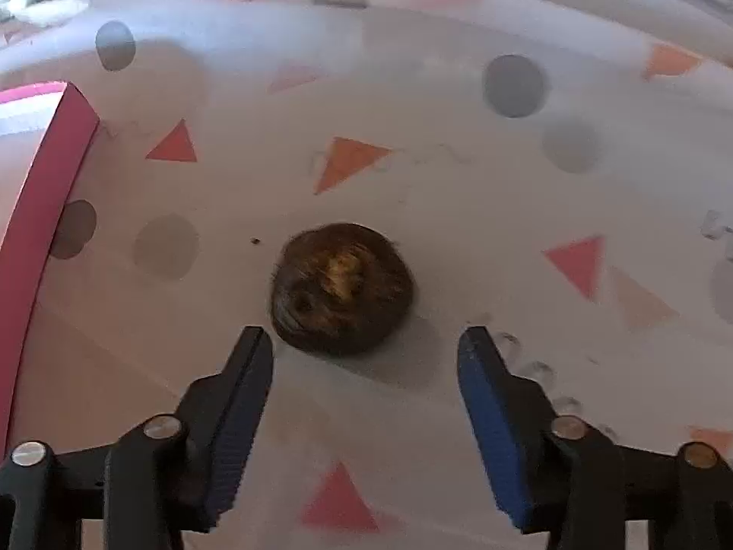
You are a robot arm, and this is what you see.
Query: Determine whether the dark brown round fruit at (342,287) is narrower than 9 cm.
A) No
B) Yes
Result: B
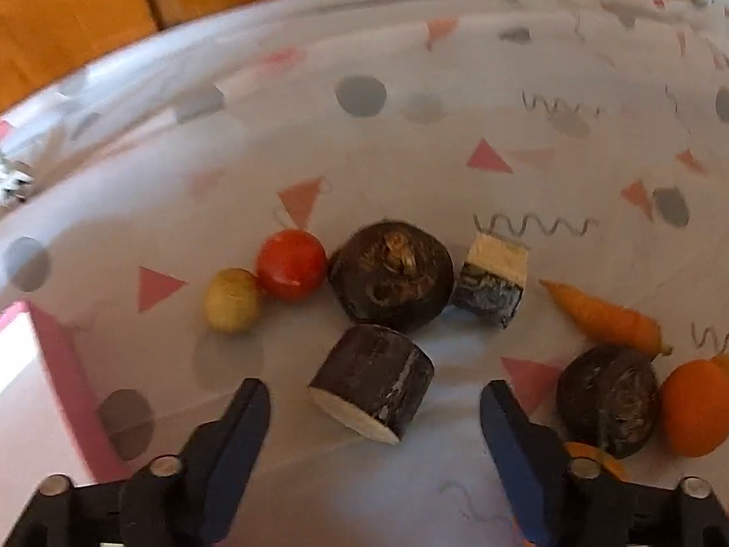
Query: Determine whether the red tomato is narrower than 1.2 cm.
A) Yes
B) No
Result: B
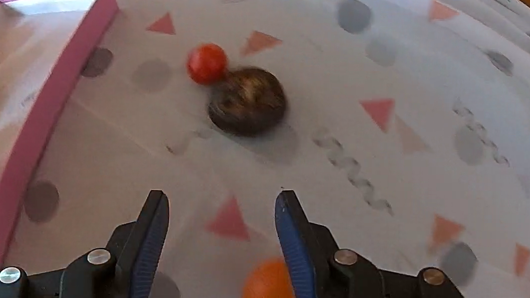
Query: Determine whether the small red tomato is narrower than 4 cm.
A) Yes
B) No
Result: A
